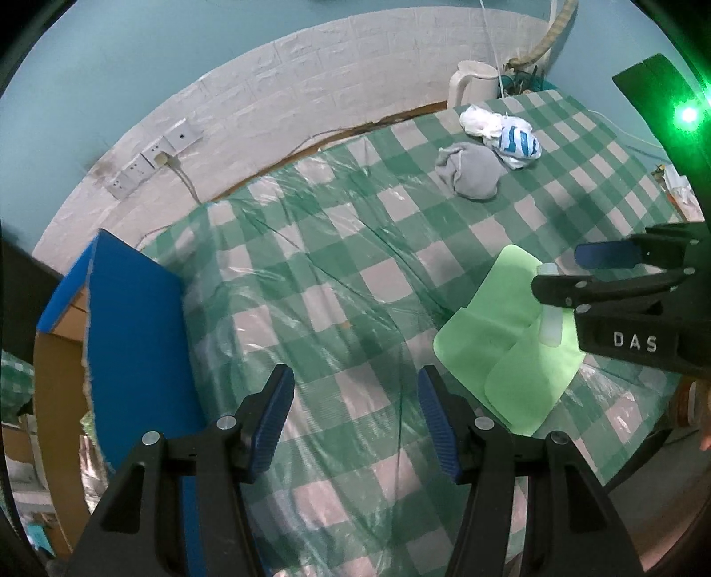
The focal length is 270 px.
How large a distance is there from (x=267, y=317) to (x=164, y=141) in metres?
0.707

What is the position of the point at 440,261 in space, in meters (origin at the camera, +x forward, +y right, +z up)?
(0.215, 0.072, 0.031)

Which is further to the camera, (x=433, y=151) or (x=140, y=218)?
(x=140, y=218)

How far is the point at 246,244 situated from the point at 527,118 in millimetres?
380

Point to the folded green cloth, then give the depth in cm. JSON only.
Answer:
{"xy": [498, 351], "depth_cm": 18.0}

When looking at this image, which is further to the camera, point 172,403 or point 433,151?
point 433,151

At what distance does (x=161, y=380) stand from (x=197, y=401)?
0.132 feet

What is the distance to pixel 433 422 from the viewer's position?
0.088 metres

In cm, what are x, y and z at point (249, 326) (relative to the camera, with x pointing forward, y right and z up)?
(19.9, -8.0, -2.1)

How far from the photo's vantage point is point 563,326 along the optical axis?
17.0cm

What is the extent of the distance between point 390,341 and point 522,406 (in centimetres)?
11.2

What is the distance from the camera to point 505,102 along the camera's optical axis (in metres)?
0.248

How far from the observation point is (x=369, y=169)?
0.807 feet

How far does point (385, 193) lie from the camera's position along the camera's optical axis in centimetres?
24.0

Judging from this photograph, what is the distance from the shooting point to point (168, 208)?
0.716 m

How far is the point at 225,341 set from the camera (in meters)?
0.194

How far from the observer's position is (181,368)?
0.634 feet

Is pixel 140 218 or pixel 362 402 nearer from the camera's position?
pixel 362 402
